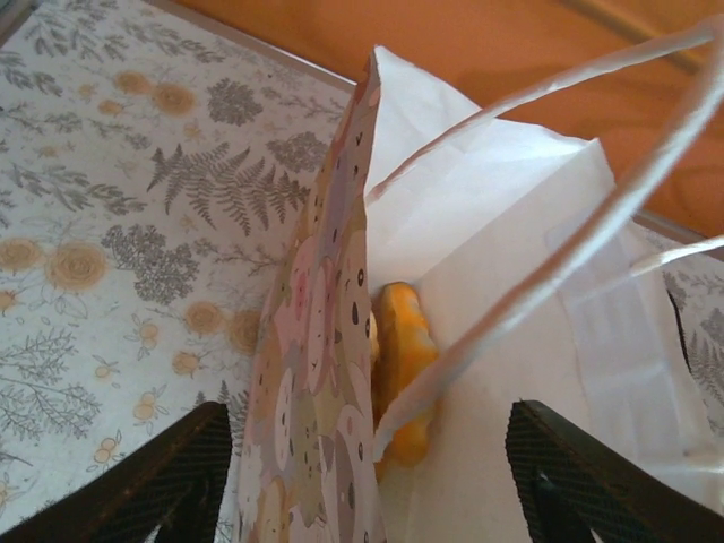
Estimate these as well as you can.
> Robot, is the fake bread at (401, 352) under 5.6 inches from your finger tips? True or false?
false
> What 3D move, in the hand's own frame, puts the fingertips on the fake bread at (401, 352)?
0.9 inches to the right, then 4.4 inches down, then 6.9 inches forward
